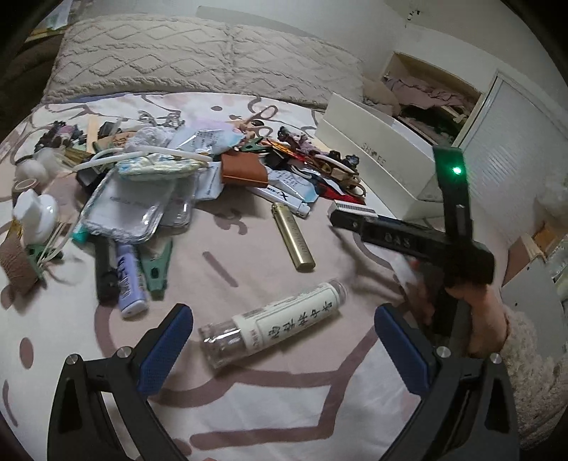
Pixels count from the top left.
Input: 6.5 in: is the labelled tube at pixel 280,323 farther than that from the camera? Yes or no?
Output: no
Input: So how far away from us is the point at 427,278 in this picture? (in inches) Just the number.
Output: 7.0
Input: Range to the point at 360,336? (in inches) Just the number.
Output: 6.2
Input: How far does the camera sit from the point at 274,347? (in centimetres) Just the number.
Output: 13.3
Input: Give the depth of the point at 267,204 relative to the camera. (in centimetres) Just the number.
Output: 23.7
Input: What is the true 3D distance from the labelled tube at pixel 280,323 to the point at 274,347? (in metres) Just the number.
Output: 0.023
